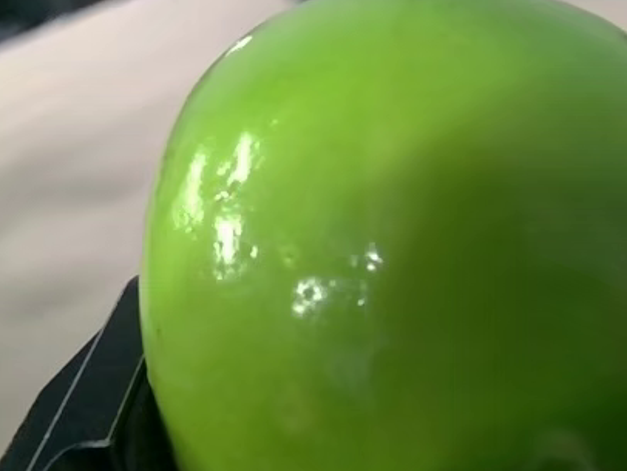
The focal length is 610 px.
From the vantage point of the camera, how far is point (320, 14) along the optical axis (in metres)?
0.064

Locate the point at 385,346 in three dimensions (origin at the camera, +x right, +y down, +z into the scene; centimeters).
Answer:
(0.6, 1.0, 5.2)

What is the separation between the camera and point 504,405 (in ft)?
0.171

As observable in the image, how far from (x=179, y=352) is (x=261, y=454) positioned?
0.040ft

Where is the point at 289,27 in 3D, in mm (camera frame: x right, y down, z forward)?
(-2, -22, 64)

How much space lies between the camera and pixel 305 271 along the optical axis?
0.053 metres

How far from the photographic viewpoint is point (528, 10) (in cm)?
6.1

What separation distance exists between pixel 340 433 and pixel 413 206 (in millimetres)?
21

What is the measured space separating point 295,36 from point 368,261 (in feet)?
0.084

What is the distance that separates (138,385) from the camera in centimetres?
6.2

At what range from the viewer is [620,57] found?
59mm

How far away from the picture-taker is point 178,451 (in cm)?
6.3

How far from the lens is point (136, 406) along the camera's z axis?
0.060 metres

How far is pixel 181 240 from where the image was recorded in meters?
0.059

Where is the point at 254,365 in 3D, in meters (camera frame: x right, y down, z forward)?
(-0.005, 0.012, 0.055)

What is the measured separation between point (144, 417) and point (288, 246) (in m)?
0.024
